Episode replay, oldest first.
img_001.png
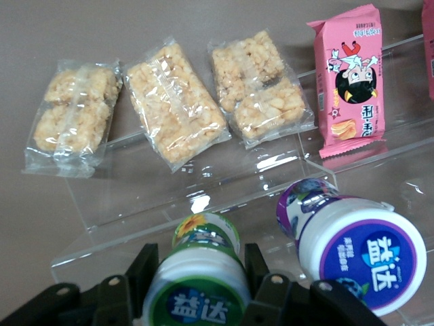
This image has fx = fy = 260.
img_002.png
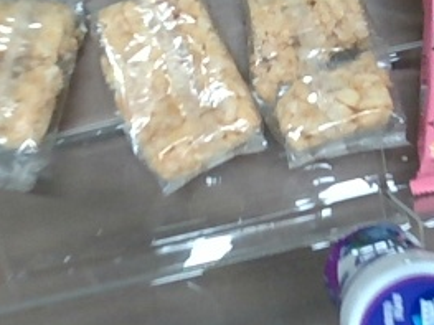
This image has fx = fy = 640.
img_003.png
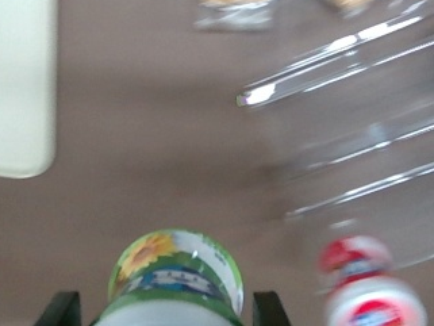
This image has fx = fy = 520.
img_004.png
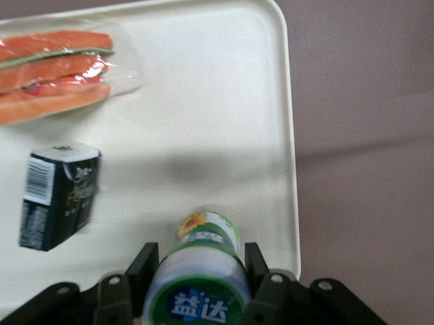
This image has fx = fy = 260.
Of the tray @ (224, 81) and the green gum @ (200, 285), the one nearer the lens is the green gum.
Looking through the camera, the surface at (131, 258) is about 0.250 meters away.
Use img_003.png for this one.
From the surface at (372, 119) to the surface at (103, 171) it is 0.293 meters.
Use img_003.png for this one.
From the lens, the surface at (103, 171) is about 0.573 meters away.
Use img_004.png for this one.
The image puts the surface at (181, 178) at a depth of 0.233 meters.
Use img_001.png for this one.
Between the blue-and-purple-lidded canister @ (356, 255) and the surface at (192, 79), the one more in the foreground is the blue-and-purple-lidded canister @ (356, 255).
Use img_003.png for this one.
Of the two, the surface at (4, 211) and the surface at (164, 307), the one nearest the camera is the surface at (164, 307).
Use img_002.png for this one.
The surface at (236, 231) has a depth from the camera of 0.399 meters.
